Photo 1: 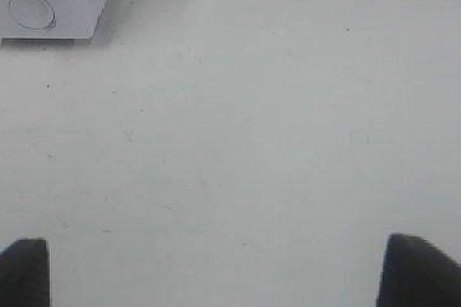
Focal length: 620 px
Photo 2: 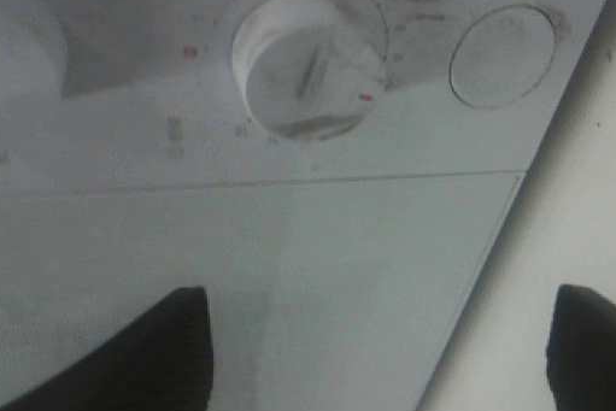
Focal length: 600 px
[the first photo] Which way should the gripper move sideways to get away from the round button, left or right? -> Right.
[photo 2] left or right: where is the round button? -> Right.
